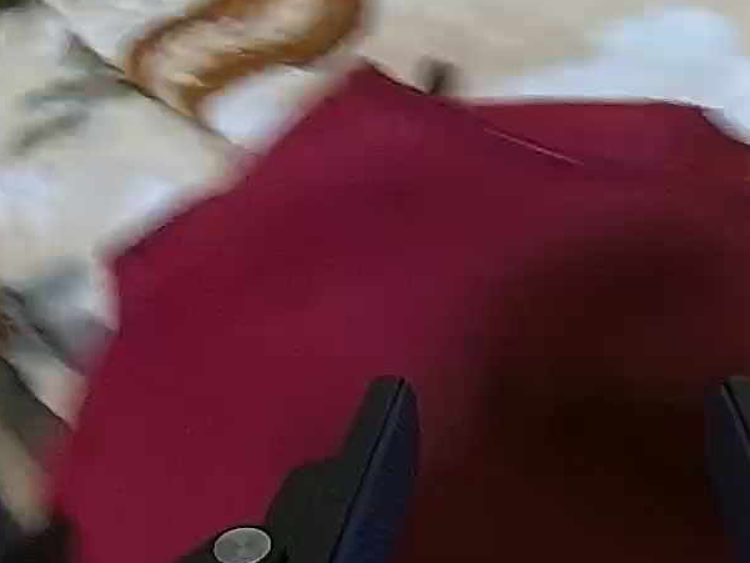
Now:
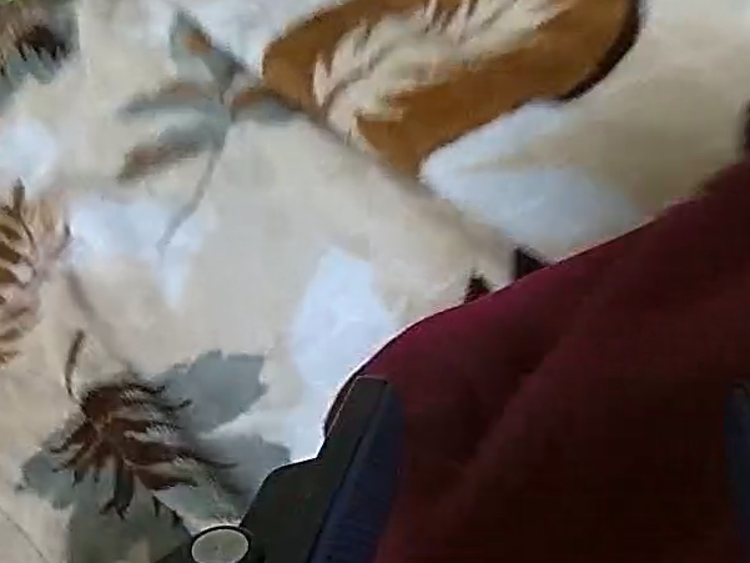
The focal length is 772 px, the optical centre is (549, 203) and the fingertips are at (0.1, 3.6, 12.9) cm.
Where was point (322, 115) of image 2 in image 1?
[155, 91]
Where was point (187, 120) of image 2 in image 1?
[66, 106]
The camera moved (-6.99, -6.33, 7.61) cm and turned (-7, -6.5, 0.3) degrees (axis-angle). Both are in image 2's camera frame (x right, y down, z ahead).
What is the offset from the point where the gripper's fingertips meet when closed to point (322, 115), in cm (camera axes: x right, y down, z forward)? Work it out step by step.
In image 1: (155, 91)
Lens distortion: too large to triangulate
Depth by eye ≈ 26.5 cm
Right of the camera ≈ -8.1 cm
Down from the camera ≈ -3.1 cm
Offset = (right, down, depth) - fingertips = (-8.1, -3.1, 26.5) - (0.1, 3.6, 12.9) = (-8.2, -6.7, 13.6) cm
Is that point where the fingertips would close? no
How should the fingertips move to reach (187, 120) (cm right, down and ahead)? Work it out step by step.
In image 1: (66, 106)
Lens distortion: too large to triangulate
Depth by eye ≈ 32.0 cm
Right of the camera ≈ -16.3 cm
Down from the camera ≈ -3.7 cm
Offset = (right, down, depth) - fingertips = (-16.3, -3.7, 32.0) - (0.1, 3.6, 12.9) = (-16.4, -7.3, 19.1) cm
Is that point where the fingertips would close? no
